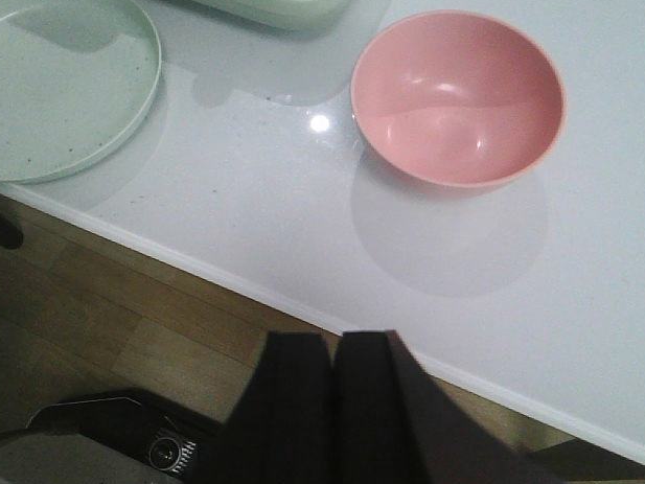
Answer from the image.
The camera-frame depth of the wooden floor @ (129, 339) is 115.3 cm.
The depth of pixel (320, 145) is 38.1 cm.
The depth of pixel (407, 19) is 34.7 cm.
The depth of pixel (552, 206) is 36.1 cm.
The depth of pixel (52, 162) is 36.8 cm.
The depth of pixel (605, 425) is 30.9 cm.
